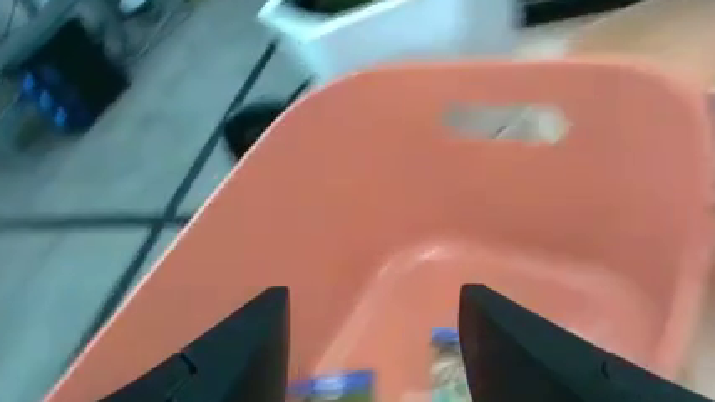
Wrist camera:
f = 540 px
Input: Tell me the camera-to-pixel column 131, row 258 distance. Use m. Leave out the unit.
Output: 1.862
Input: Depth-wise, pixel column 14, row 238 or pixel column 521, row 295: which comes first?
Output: pixel column 521, row 295
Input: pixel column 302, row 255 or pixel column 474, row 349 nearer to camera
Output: pixel column 474, row 349
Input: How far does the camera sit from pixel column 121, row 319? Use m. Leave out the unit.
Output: 0.246
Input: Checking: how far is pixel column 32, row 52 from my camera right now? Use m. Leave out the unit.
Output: 2.790
